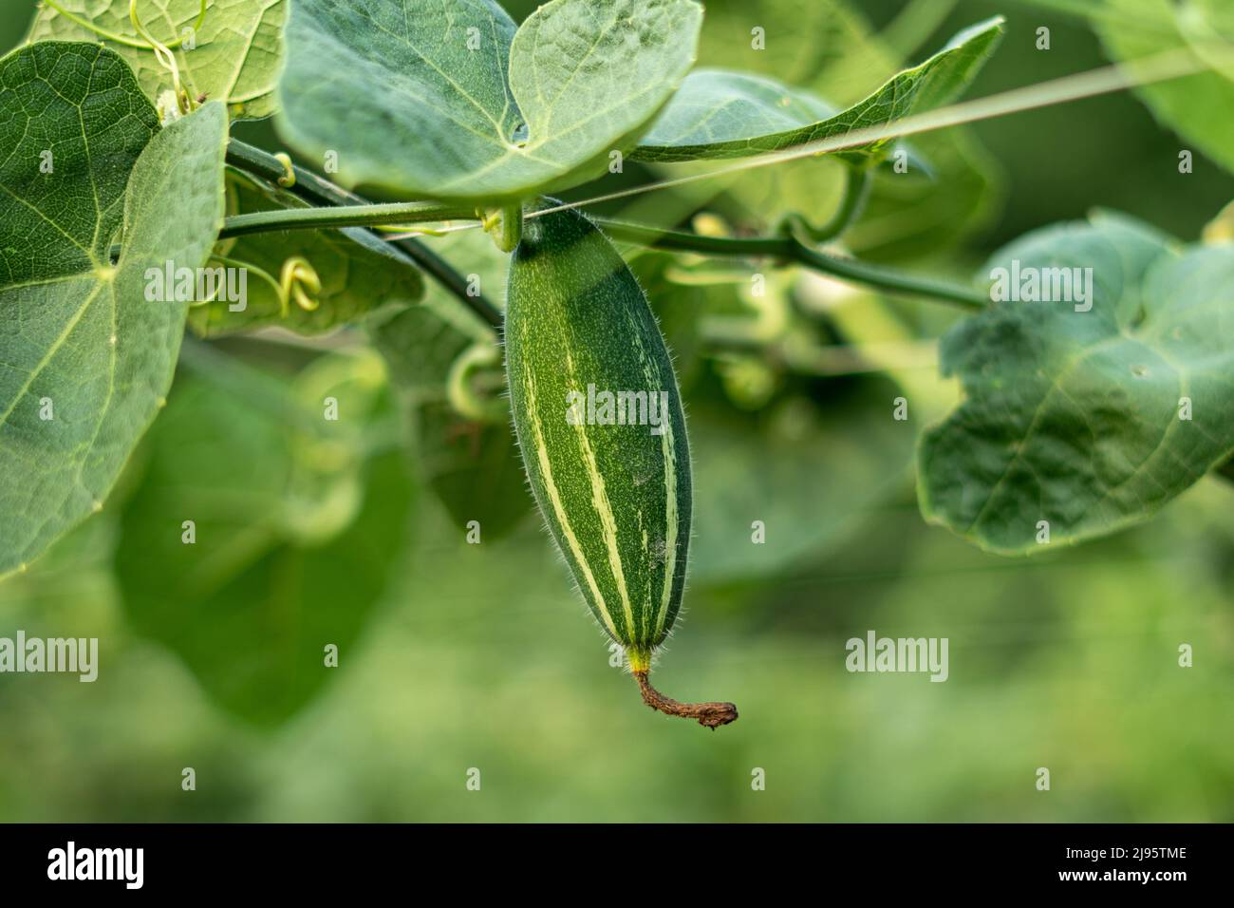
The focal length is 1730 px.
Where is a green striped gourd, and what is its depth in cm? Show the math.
Pixel: (601, 434)
Opposite edges: (550, 215), (667, 711)
Apparent size = √((667 − 550)² + (711 − 215)²) = 510 px
Real size ≈ 8.1 cm
Depth = focal length × real size / apparent size = 1730 × 8.1 / 510 = 27.5 cm
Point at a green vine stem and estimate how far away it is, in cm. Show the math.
Pixel: (800, 258)
Opposite edges: (596, 221), (988, 299)
Apparent size = √((988 − 596)² + (299 − 221)²) = 400 px
Real size ≈ 7.8 cm
Depth = focal length × real size / apparent size = 1730 × 7.8 / 400 = 33.7 cm
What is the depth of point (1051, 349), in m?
0.339
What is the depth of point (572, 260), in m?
0.278
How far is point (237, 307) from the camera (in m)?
0.345
